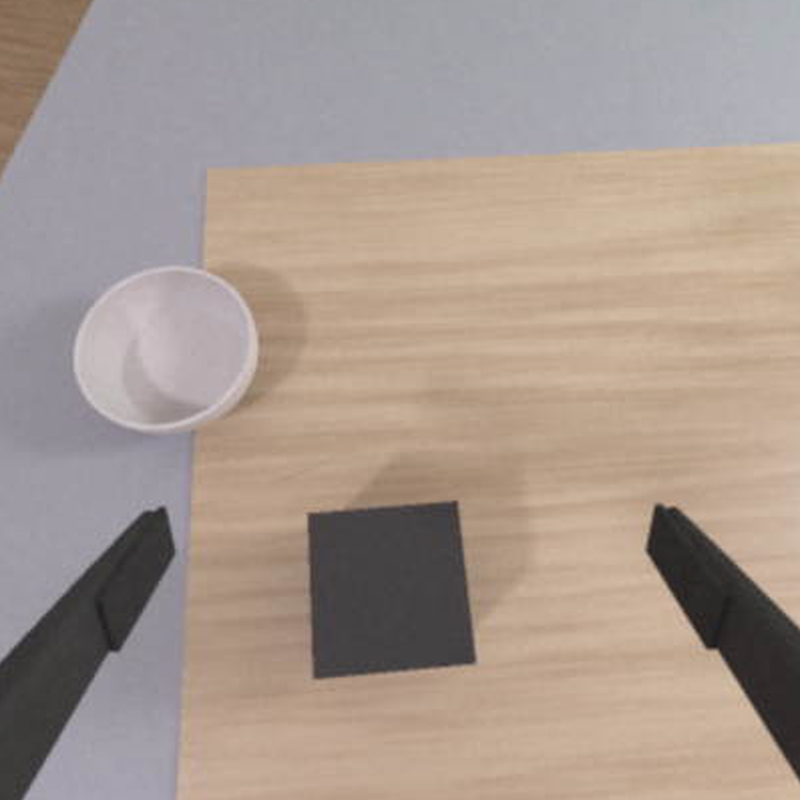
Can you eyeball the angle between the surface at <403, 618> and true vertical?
approx. 90 degrees
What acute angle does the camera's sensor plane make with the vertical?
approx. 71 degrees
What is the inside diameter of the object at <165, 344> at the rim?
approx. 6.2 cm
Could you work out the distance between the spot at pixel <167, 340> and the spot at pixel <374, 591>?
approx. 13.6 cm
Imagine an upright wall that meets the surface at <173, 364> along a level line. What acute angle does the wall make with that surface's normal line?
approx. 0 degrees
